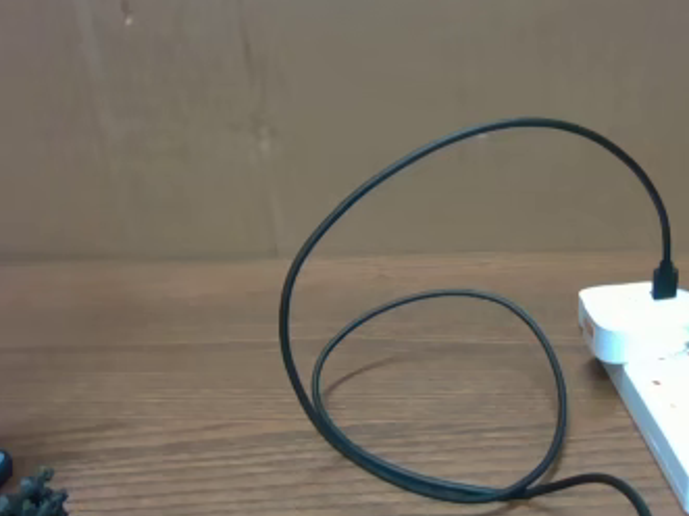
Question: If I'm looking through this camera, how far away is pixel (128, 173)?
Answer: The camera is 65.1 centimetres from pixel (128, 173).

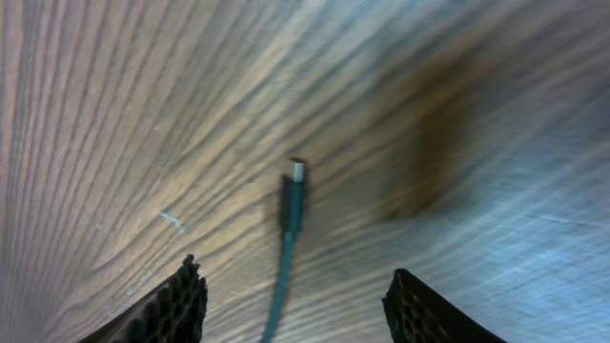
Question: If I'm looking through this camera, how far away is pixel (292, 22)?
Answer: The camera is 10.1 centimetres from pixel (292, 22).

